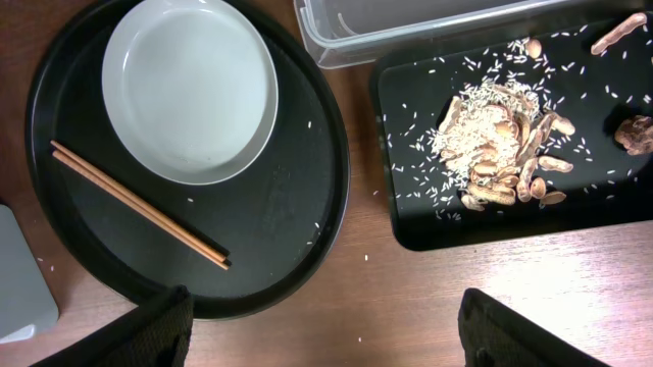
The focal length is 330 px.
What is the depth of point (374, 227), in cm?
36.4
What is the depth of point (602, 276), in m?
0.35
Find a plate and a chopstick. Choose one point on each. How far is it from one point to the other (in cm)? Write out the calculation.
Plate: pixel (191, 93), depth ≈ 35.1 cm
Chopstick: pixel (68, 158), depth ≈ 38.4 cm
Offset across the image ≈ 17.1 cm
Depth offset = 38.4 - 35.1 = 3.3 cm
Distance = √(offset across the image² + depth offset²) = √(17.1² + 3.3²) = 17.4 cm
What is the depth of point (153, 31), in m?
0.34
